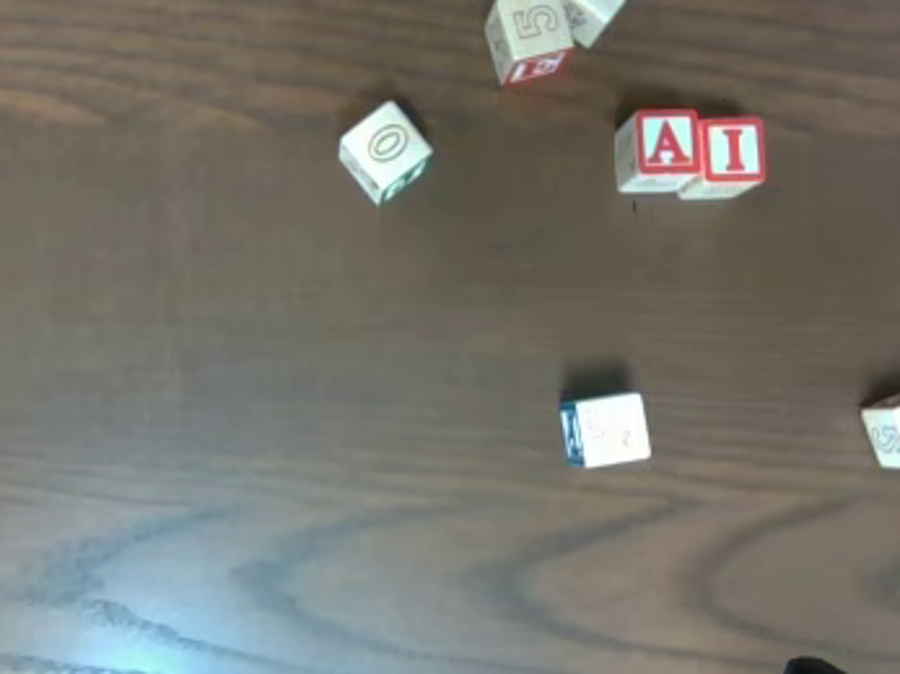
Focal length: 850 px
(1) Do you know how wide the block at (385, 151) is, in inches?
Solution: 1.4 in or so.
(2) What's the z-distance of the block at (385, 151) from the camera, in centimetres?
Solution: 37.6 cm or so.
